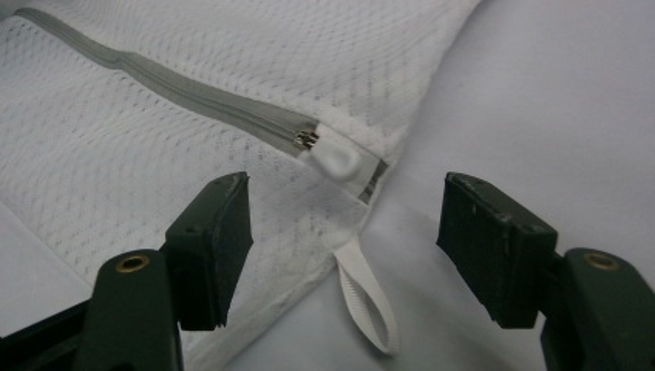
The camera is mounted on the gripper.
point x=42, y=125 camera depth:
20 centimeters
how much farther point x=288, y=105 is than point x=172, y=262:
9 centimeters
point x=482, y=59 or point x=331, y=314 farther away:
point x=482, y=59
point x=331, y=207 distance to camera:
13 centimeters
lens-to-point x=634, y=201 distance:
11 centimeters
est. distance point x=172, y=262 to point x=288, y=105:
11 centimeters
